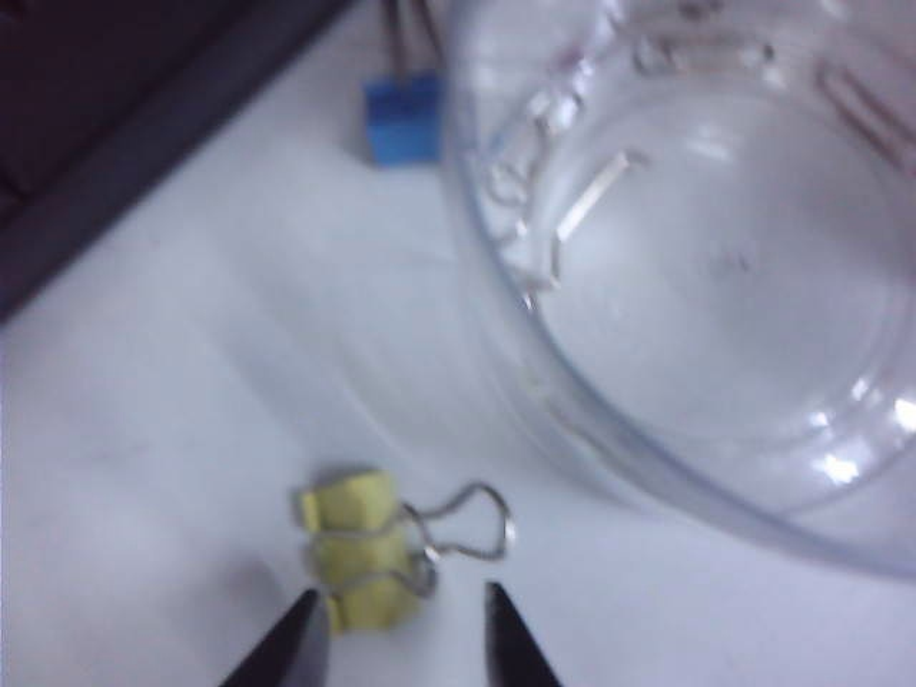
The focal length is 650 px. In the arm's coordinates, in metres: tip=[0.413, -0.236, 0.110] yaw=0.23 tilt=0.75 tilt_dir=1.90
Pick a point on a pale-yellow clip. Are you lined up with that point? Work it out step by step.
Pale-yellow clip: pixel (361, 553)
Going straight down, the gripper lands at: (434, 582)
Error right in the picture: about -0.013 m
Error up in the picture: about 0.005 m
Picture right, in the arm's axes = (cos(yaw), sin(yaw)) = (cos(0.23), sin(0.23)) = (0.974, 0.228)
Picture up, in the arm's axes = (-sin(yaw), cos(yaw)) = (-0.228, 0.974)
Move = error right * picture right + error up * picture up = -0.013 * (0.974, 0.228) + 0.005 * (-0.228, 0.974) = (-0.014, 0.002) m
Goal = tip + move = (0.413, -0.236) + (-0.014, 0.002) = (0.399, -0.234) m
Length of the move = sqrt((-0.014)^2 + 0.002^2) = 0.014 m
Lined up (within 0.02 m)? 0.014 < 0.02, so yes
